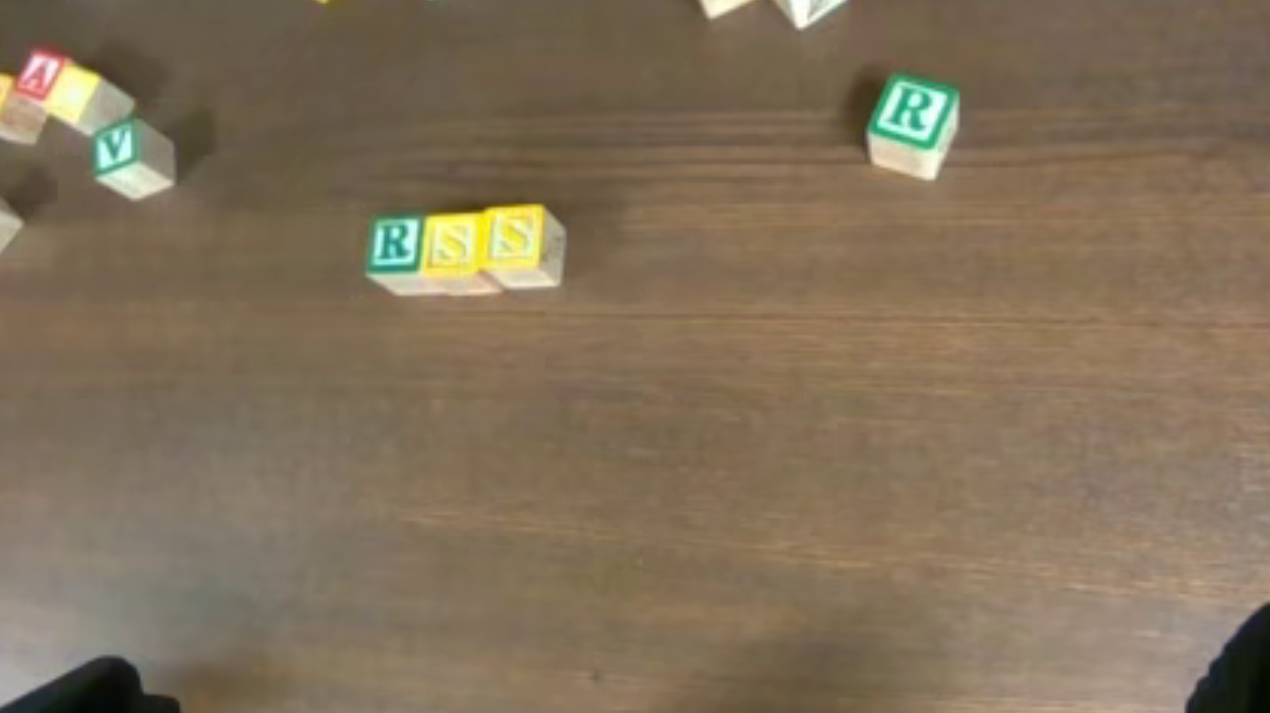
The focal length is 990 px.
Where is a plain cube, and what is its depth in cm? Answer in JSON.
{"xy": [132, 147], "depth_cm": 54.6}
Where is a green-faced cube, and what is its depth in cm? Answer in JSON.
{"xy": [918, 117], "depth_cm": 42.2}
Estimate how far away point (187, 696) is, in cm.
48.5
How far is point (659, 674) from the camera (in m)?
0.423
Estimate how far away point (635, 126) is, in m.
0.495
